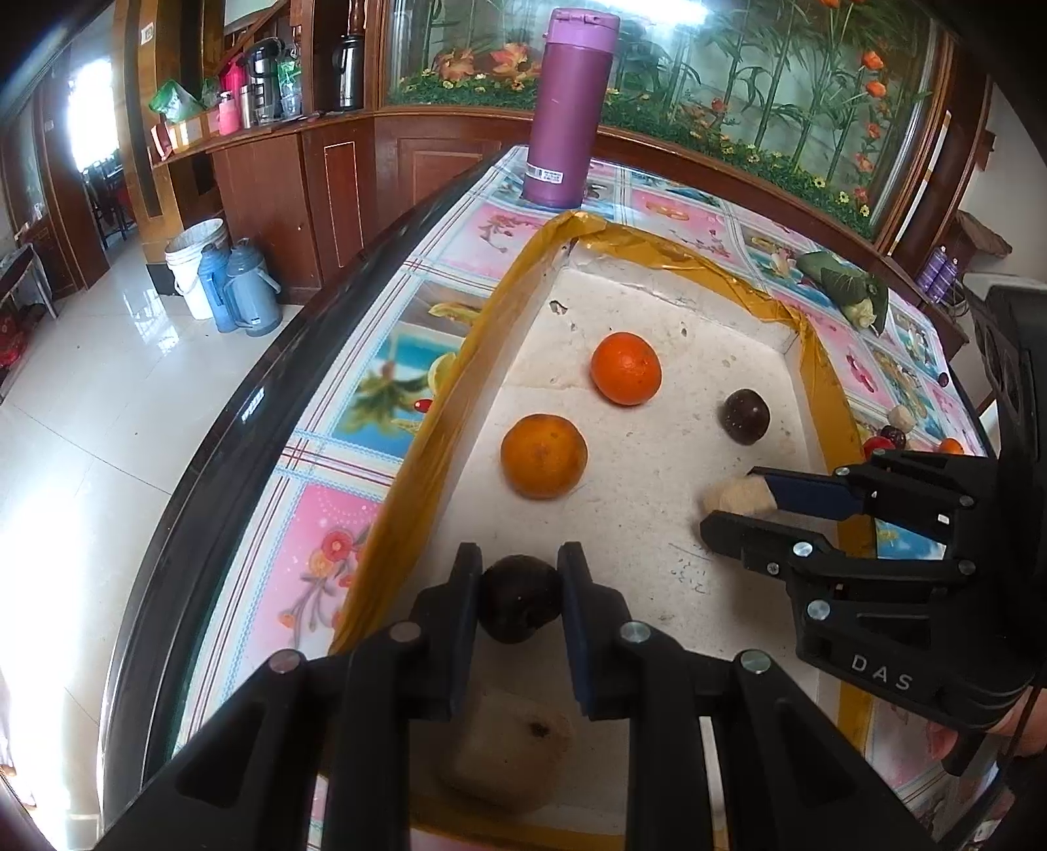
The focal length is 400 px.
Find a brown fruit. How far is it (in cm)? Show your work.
Position in the image: (543, 450)
Endpoints: (500, 456), (587, 456)
Size in pixels = 587 - 500 = 87 px
Real size ≈ 3.1 cm
Distance from the camera = focal length · real size / size in pixels = 400 · 3.1 / 87 = 14.3 cm
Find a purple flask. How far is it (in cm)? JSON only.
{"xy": [557, 131], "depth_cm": 28.0}
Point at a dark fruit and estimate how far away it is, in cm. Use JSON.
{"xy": [521, 592], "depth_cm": 10.1}
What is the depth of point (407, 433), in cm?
16.9
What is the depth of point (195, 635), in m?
0.104
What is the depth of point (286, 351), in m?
0.188
